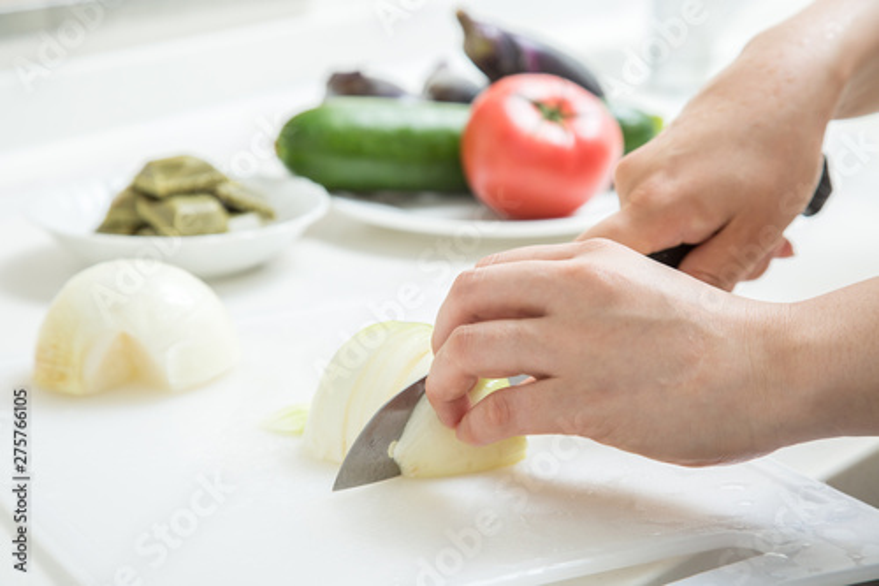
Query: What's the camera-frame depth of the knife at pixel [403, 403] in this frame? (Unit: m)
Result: Its depth is about 0.702 m.
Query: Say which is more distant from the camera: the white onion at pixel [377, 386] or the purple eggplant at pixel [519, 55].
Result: The purple eggplant, by depth.
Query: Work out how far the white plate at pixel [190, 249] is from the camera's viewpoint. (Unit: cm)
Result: 85.3 cm from the camera.
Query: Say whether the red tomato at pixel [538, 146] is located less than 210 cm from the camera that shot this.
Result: Yes
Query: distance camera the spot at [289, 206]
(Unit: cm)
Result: It's 93.1 cm away.
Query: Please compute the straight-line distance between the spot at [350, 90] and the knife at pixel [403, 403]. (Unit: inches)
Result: About 14.2 in apart.
